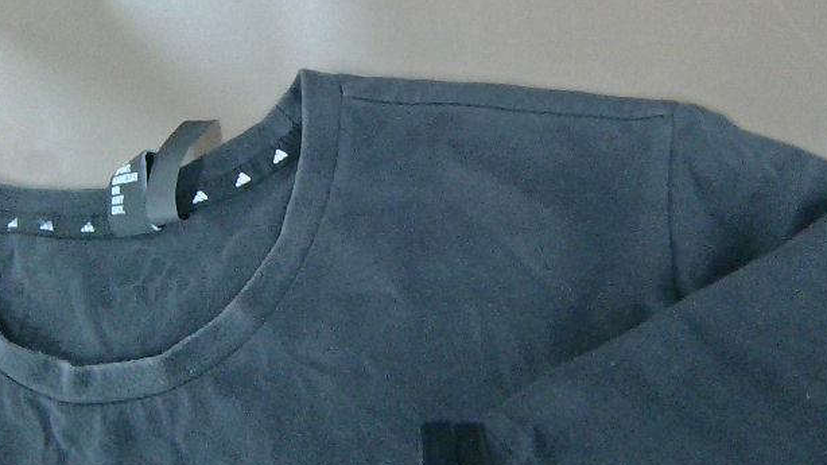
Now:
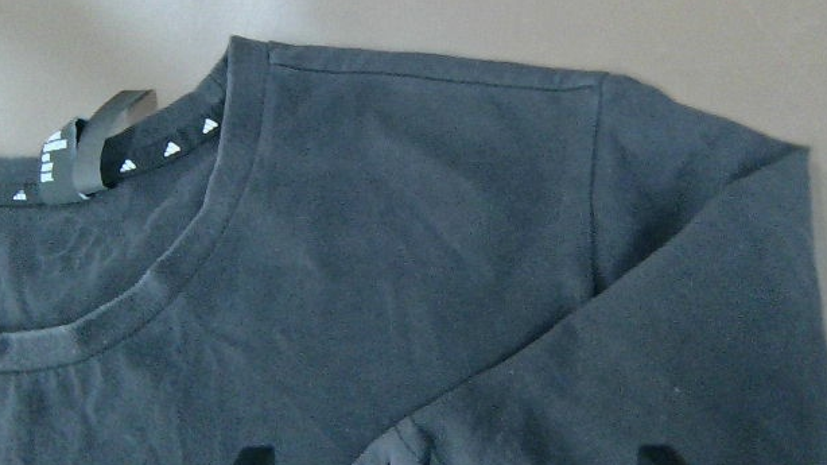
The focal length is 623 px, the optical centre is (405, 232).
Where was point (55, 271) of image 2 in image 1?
[132, 302]
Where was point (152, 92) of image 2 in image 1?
[216, 122]
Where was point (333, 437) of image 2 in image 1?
hidden
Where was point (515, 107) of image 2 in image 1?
[587, 135]
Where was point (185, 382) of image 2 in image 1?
[275, 408]
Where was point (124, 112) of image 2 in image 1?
[191, 144]
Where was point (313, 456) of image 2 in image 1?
out of view
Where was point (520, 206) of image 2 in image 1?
[598, 231]
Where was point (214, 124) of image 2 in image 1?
[285, 155]
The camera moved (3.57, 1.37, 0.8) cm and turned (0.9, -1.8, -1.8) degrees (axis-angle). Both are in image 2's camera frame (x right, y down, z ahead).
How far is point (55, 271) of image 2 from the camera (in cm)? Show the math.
Match in image 1: (132, 302)
Lens distortion: small
With the camera's turn undone = (132, 302) rotated by (-0.9, 1.8, 1.8) degrees = (152, 303)
Parallax in x = 152 − 55 = 97 px
Pixels from centre = 152 − 405 = -253 px
Depth = (focal length × move right − pixels from centre × move ahead) / parallax = (623 × 3.57 − (-253) × 0.8) / 97 = (2224.11 − (-202.4)) / 97 = 2426.51 / 97 = 25.0 cm
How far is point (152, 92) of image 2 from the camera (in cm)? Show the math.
Match in image 1: (216, 122)
Lens distortion: small
With the camera's turn undone = (216, 122) rotated by (-0.9, 1.8, 1.8) degrees = (241, 127)
Parallax in x = 241 − 152 = 89 px
Pixels from centre = 241 − 405 = -164 px
Depth = (focal length × move right − pixels from centre × move ahead) / parallax = (623 × 3.57 − (-164) × 0.8) / 89 = (2224.11 − (-131.2)) / 89 = 2355.31 / 89 = 26.5 cm
